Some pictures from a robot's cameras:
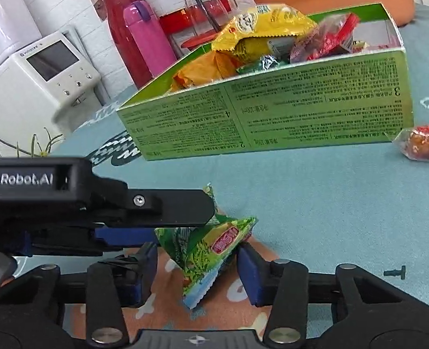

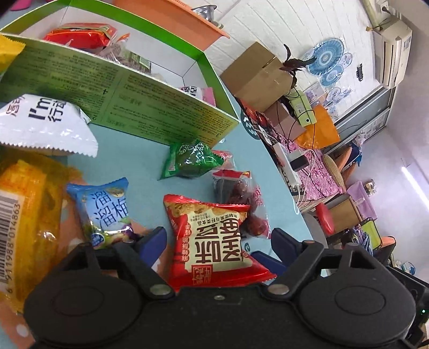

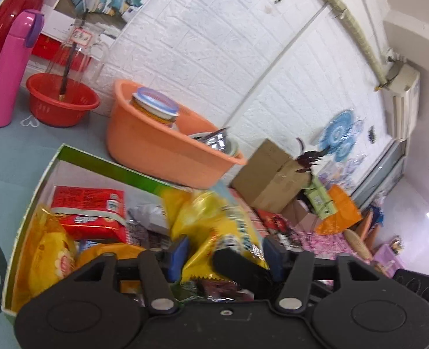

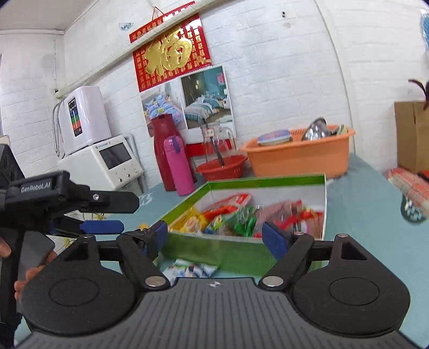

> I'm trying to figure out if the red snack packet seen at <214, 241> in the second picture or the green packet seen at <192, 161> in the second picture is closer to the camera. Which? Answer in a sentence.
The red snack packet is closer to the camera.
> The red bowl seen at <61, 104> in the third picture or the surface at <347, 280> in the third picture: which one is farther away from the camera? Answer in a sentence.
That's the red bowl seen at <61, 104> in the third picture.
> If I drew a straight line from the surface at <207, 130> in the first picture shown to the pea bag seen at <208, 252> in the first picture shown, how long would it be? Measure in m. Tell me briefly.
approx 0.137 m
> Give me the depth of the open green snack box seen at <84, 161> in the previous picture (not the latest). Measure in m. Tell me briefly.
Around 0.232 m.
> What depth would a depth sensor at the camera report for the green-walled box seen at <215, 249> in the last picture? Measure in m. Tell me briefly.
Somewhere near 0.251 m.
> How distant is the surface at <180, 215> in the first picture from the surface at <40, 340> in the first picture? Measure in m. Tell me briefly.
Approximately 0.094 m.
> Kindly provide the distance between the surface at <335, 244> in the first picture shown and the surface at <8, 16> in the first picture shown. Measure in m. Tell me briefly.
Close to 0.924 m.
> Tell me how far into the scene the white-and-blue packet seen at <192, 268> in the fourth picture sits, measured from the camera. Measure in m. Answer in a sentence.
The white-and-blue packet seen at <192, 268> in the fourth picture sits about 0.252 m away.
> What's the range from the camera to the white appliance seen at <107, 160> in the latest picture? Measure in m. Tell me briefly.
Roughly 0.746 m.
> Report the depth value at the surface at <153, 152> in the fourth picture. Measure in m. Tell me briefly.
Looks like 0.875 m.
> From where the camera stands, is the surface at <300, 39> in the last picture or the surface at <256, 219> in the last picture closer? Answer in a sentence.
The surface at <256, 219> in the last picture is closer.
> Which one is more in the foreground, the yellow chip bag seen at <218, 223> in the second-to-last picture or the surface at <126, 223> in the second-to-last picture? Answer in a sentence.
The yellow chip bag seen at <218, 223> in the second-to-last picture is closest.
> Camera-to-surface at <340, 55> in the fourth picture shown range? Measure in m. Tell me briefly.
0.503 m from the camera.
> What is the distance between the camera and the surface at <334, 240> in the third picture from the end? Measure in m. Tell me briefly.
Estimated at 1.881 m.
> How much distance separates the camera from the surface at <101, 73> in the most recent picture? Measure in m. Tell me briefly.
Close to 0.817 m.
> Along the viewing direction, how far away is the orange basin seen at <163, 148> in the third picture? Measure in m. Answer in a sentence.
The orange basin seen at <163, 148> in the third picture sits about 0.360 m away.
